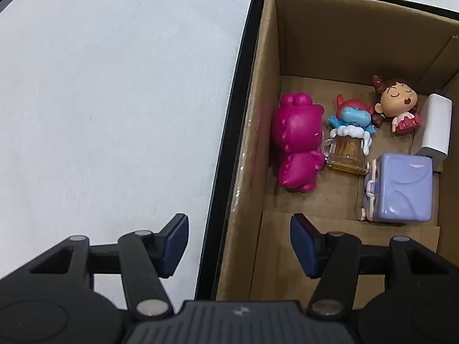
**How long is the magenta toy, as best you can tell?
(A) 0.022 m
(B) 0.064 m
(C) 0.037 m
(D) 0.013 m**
(B) 0.064 m

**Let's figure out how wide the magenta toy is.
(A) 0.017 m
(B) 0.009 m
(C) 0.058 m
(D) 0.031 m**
(D) 0.031 m

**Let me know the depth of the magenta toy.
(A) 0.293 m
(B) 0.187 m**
(B) 0.187 m

